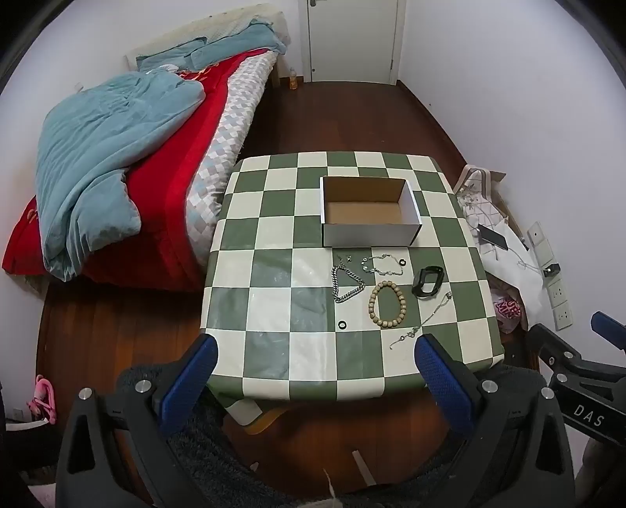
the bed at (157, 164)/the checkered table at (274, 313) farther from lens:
the bed
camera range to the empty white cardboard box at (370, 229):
394 mm
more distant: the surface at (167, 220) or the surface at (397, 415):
the surface at (397, 415)
